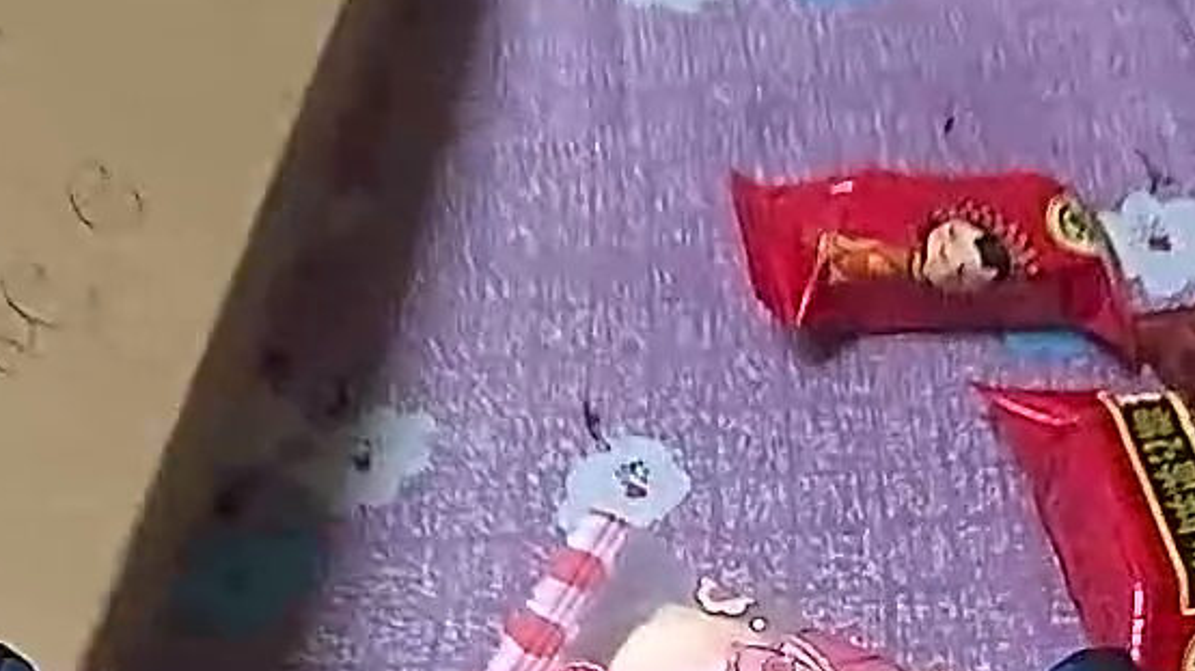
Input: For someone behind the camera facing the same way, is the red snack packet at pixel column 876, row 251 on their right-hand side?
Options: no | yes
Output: yes
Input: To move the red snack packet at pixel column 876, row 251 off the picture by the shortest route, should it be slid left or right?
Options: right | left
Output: right
